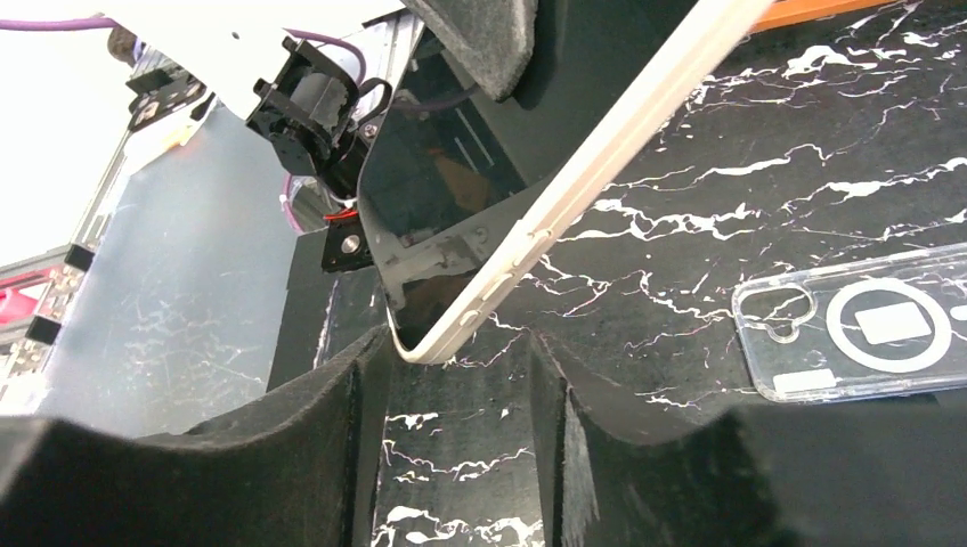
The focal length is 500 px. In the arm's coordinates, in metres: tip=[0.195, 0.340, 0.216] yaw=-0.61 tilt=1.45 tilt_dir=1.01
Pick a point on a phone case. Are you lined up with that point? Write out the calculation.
Phone case: pixel (851, 327)
Spot straight below the gripper: (458, 337)
Gap right in the picture ≈ 0.162 m
Gap up in the picture ≈ 0.061 m
Picture right, in the arm's axes = (cos(yaw), sin(yaw)) = (cos(-0.61), sin(-0.61)) = (0.820, -0.573)
Picture up, in the arm's axes = (-sin(yaw), cos(yaw)) = (0.573, 0.820)
Move = gap right × picture right + gap up × picture up = 0.162 × (0.820, -0.573) + 0.061 × (0.573, 0.820) = (0.168, -0.043) m
Goal = tip + move = (0.195, 0.340) + (0.168, -0.043) = (0.363, 0.297) m
Distance to move = √(0.168² + (-0.043)²) = 0.173 m
Lined up (within 0.02 m)? 0.173 ≥ 0.02, so no
